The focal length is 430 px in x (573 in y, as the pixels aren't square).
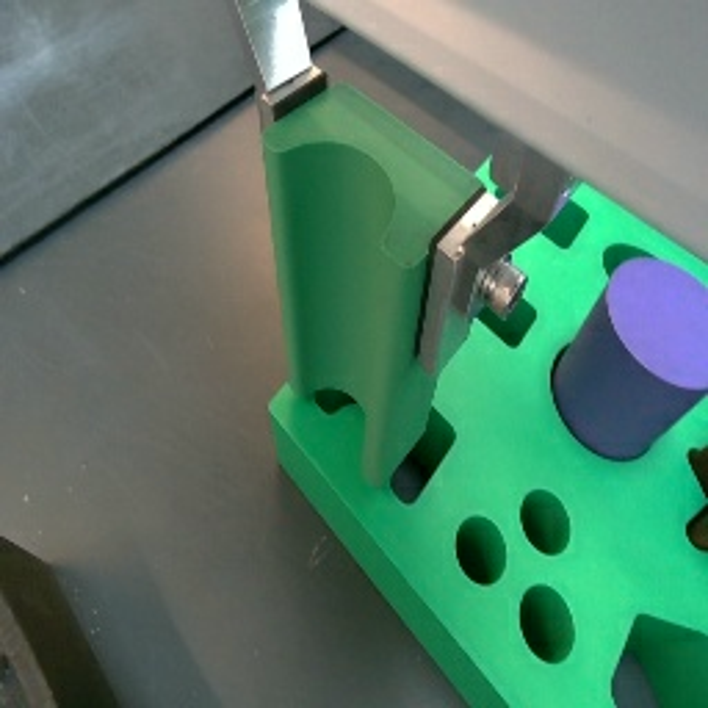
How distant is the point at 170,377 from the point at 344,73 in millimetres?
278

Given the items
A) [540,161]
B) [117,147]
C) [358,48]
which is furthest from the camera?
[358,48]

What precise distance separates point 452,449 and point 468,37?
0.502 feet

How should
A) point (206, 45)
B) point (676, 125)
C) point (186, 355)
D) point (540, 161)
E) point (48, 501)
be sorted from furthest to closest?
point (206, 45) → point (186, 355) → point (48, 501) → point (540, 161) → point (676, 125)

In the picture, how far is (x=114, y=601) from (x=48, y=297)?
0.554 feet

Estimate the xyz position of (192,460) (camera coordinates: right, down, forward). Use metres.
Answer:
(-0.089, 0.046, 0.249)

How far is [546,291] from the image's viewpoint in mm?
245

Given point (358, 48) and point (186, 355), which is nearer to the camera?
point (186, 355)

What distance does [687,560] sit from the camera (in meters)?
0.185

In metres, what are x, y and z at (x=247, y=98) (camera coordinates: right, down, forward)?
(-0.090, -0.175, 0.392)

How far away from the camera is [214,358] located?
0.278 meters

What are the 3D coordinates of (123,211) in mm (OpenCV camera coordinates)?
(-171, -82, 328)

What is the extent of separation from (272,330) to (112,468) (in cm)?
11.3

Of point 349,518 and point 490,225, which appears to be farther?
point 349,518

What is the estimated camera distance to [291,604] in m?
0.219

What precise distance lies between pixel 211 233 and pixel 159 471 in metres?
0.141

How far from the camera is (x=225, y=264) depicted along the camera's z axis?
310mm

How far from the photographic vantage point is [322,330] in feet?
0.601

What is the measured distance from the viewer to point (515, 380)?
0.721 feet

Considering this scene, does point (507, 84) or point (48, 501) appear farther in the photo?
point (48, 501)

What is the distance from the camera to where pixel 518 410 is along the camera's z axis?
8.38 inches

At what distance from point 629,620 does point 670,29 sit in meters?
0.180

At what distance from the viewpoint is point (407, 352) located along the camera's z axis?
0.134m
